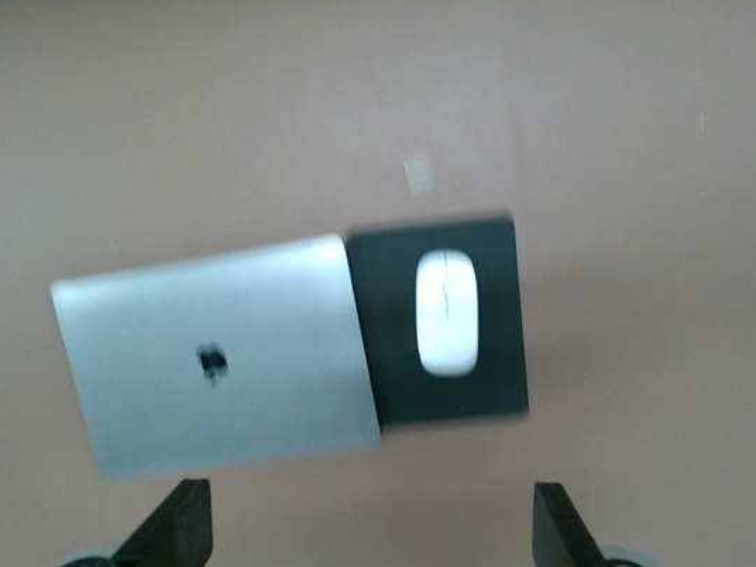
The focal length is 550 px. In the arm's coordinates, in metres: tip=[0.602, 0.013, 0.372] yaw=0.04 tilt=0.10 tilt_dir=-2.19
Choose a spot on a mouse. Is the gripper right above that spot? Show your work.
Mouse: at (446, 271)
Going straight down, the gripper lands at: (421, 286)
Error right in the image ≈ 0.024 m
Error up in the image ≈ 0.014 m
Image right, in the arm's axes = (cos(yaw), sin(yaw)) = (cos(0.04), sin(0.04)) = (0.999, 0.040)
Image up, in the arm's axes = (-sin(yaw), cos(yaw)) = (-0.040, 0.999)
Move = error right · image right + error up · image up = 0.024 · (0.999, 0.040) + 0.014 · (-0.040, 0.999) = (0.023, 0.015) m
Goal = tip + move = (0.602, 0.013) + (0.023, 0.015) = (0.625, 0.028) m
Length of the move = √(0.023² + 0.015²) = 0.027 m
Lined up (within 0.02 m)? 0.027 ≥ 0.02, so no
